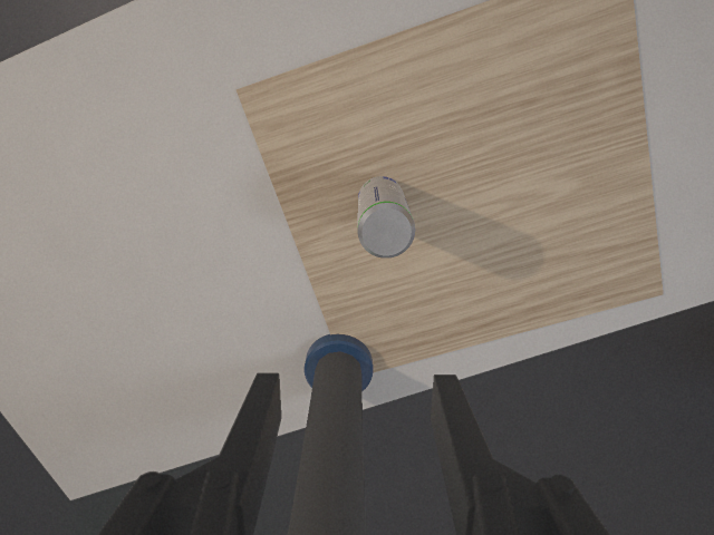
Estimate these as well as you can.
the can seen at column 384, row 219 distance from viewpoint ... 44 cm
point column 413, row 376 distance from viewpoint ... 66 cm
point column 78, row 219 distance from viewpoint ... 58 cm
